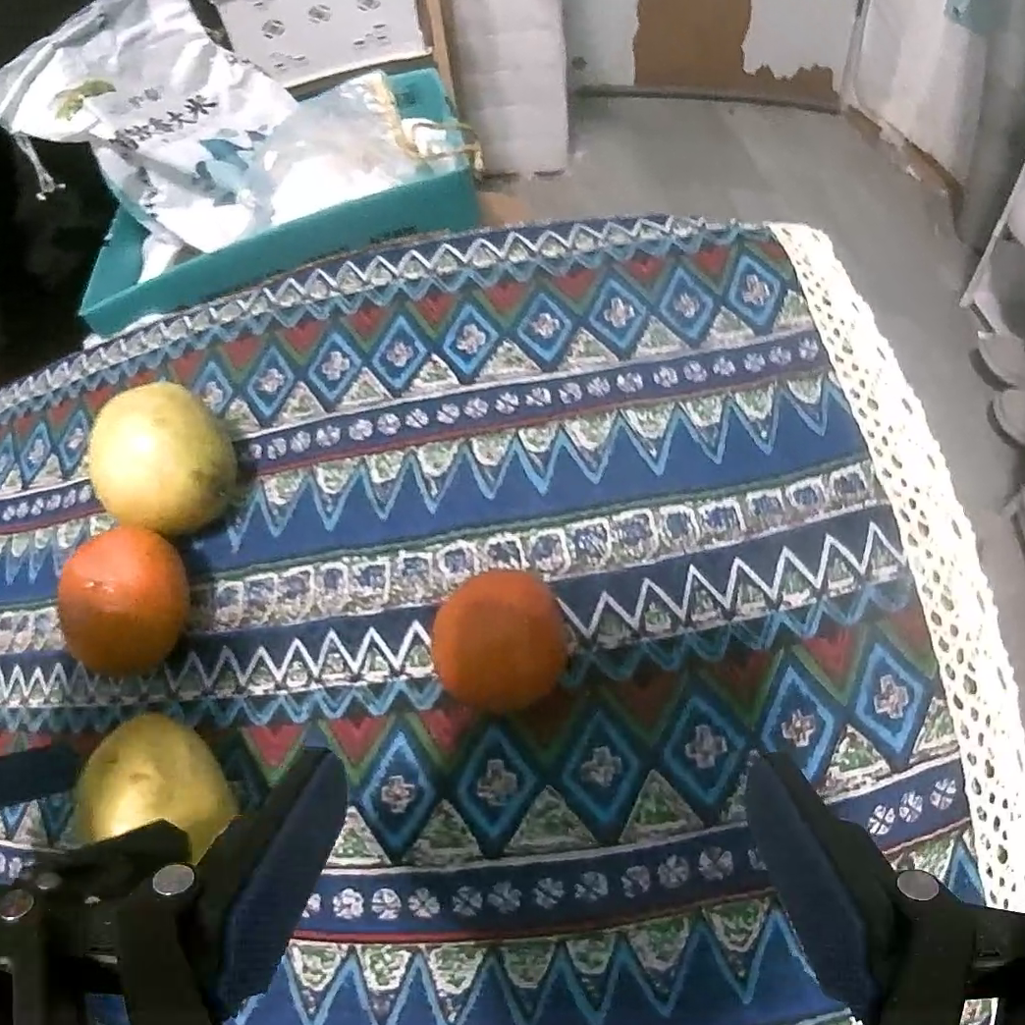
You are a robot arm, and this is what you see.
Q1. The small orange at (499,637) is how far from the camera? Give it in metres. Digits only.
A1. 0.186

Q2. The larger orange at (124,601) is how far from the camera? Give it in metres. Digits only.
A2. 0.196

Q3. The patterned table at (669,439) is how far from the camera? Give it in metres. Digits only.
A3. 0.250

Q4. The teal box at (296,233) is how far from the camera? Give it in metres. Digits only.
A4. 0.370

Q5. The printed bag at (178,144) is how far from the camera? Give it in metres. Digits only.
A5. 0.337

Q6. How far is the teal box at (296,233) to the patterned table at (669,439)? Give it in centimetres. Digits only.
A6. 34.2

